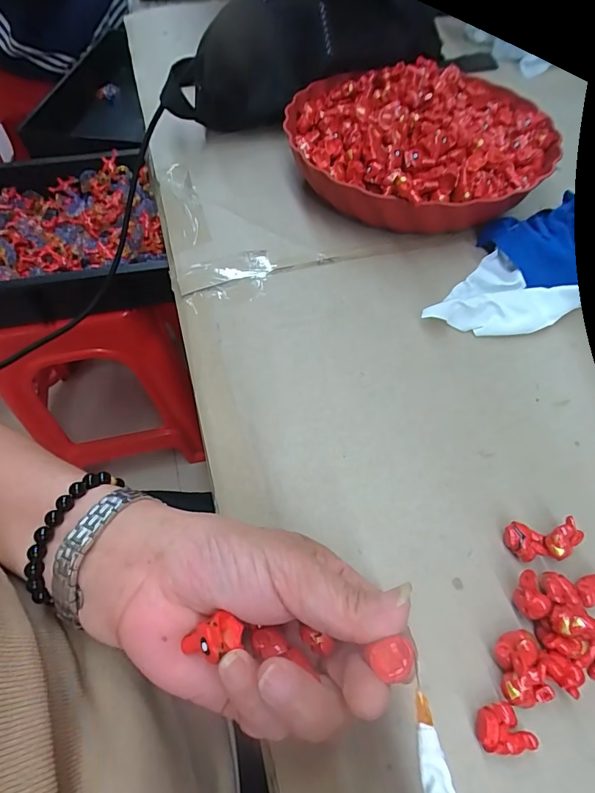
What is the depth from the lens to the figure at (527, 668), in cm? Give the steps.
Opposite edges: (508, 632), (533, 706)
Physical size across the line of sight: about 3.8 cm
Size in the image = sqrt((533 - 508)^2 + (706 - 632)^2) = 78 px
Focal length: about 420 px
Depth = focal length * physical size / size in the image = 420 * 3.8 / 78 = 20.5 cm
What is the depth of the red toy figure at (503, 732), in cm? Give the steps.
Opposite edges: (476, 738), (537, 738)
Physical size across the line of sight: about 2.8 cm
Size in the image = 537 - 476 = 61 px
Depth = focal length * physical size / size in the image = 420 * 2.8 / 61 = 19.3 cm
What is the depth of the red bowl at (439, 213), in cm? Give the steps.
Opposite edges: (290, 150), (562, 157)
Physical size across the line of sight: about 25.2 cm
Size in the image = sqrt((562 - 290)^2 + (157 - 150)^2) = 272 px
Depth = focal length * physical size / size in the image = 420 * 25.2 / 272 = 38.9 cm
